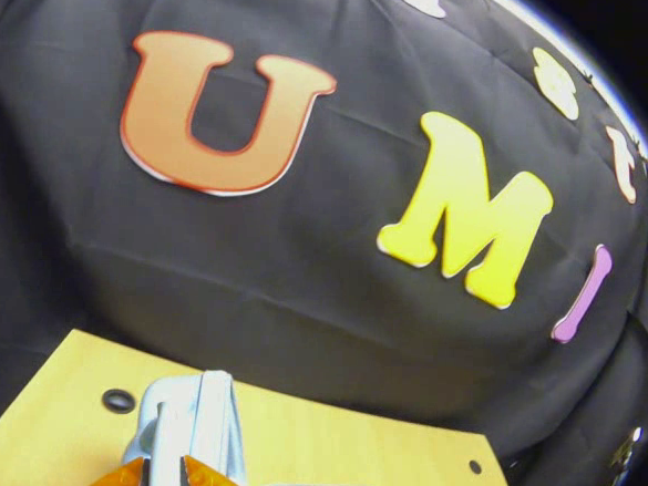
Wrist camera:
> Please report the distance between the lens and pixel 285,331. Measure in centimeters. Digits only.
58.8
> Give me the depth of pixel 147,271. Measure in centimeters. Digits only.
50.5
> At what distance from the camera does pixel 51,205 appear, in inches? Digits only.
16.9
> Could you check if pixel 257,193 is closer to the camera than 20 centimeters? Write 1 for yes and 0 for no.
0
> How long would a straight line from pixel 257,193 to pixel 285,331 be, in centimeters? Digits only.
26.8
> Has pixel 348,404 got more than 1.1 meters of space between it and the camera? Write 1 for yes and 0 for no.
0
